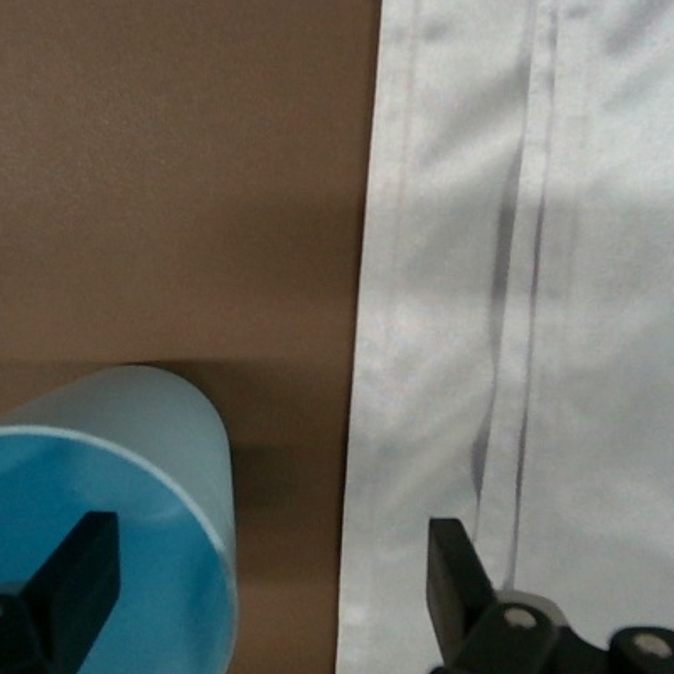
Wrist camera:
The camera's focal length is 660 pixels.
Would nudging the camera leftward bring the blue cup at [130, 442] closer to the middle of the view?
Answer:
Yes
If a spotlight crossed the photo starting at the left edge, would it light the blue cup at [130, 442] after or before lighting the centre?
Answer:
Before
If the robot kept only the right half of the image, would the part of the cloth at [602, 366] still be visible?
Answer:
Yes
